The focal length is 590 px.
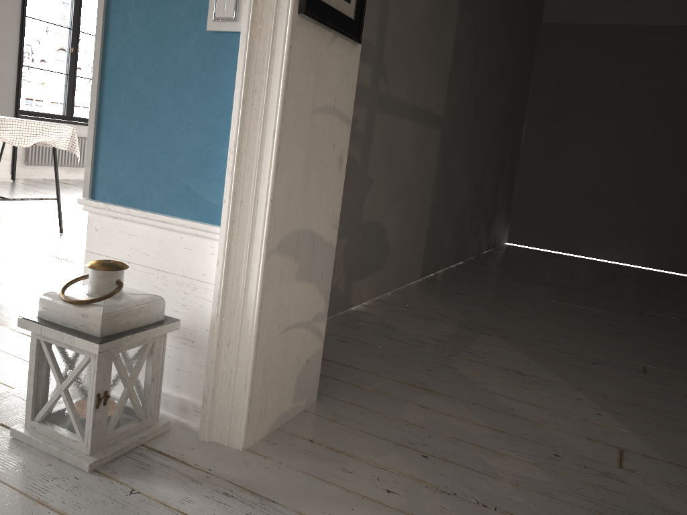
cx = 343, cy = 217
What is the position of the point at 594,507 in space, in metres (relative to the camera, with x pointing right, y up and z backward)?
(0.66, -0.77, -1.56)

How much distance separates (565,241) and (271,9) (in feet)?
20.1

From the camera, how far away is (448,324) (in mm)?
3187

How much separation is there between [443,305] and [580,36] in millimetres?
4598

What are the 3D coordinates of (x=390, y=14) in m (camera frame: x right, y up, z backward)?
(0.25, 1.06, -3.10)

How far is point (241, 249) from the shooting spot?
159 centimetres

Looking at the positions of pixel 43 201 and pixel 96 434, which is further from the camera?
pixel 43 201

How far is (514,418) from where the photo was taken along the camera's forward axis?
6.79ft

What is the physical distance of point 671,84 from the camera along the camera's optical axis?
251 inches

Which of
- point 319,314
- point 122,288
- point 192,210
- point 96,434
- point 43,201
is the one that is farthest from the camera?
point 43,201

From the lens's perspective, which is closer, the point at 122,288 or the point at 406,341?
the point at 122,288

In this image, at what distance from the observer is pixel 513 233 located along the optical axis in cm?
719

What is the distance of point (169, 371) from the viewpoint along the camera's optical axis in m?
1.76

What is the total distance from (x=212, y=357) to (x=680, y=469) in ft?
4.86

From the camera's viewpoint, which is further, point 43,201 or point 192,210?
point 43,201

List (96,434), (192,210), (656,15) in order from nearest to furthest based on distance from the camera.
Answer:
(96,434) → (192,210) → (656,15)

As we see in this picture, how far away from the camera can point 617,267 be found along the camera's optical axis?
6.29 meters

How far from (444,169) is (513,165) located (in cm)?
269

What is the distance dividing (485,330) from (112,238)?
6.71 feet

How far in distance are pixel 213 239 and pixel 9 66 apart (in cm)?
654

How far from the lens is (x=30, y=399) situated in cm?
154

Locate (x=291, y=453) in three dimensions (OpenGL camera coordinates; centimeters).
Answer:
(-14, -66, -165)

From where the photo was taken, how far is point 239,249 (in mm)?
1592
